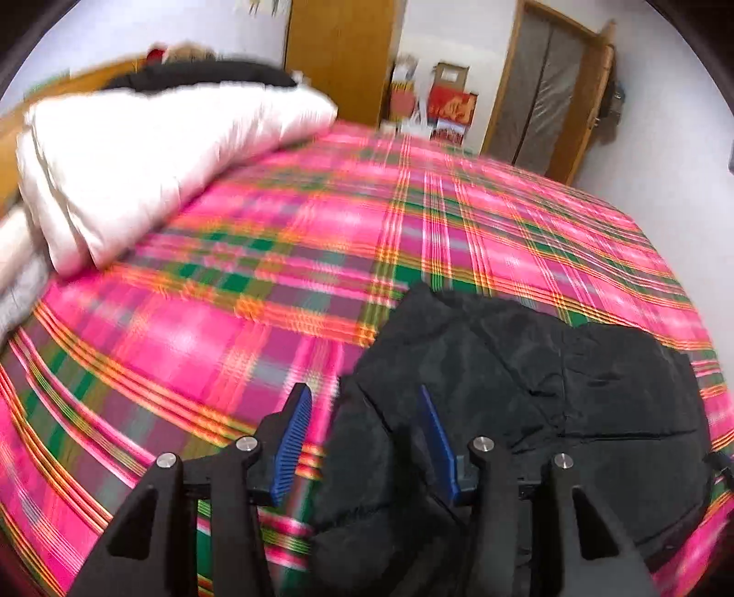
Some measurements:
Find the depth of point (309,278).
31.7 centimetres

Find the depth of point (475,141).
206.2 centimetres

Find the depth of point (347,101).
164.6 centimetres

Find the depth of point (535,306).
33.0 centimetres

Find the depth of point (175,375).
21.4 centimetres

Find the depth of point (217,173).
47.7 centimetres

